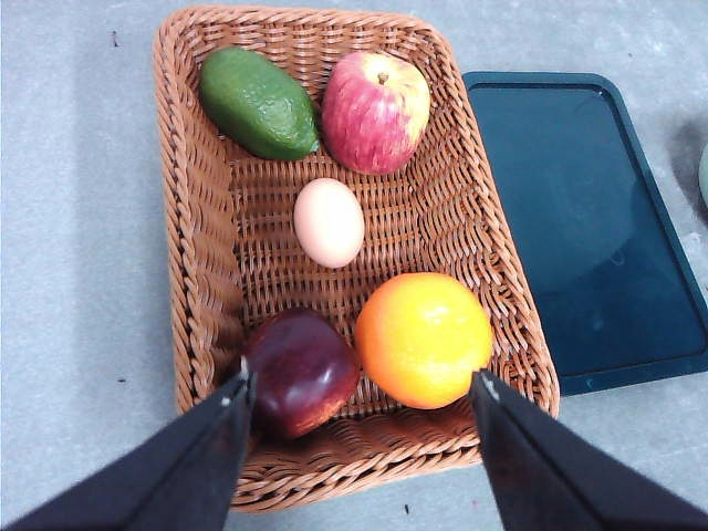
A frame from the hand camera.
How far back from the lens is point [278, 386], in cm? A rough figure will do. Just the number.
24
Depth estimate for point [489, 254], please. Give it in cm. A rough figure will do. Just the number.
31
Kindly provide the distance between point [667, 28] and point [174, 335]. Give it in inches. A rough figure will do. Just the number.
22
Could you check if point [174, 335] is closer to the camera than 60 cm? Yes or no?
Yes.
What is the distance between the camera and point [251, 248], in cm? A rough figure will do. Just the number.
33
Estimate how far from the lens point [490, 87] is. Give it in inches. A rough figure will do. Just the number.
17
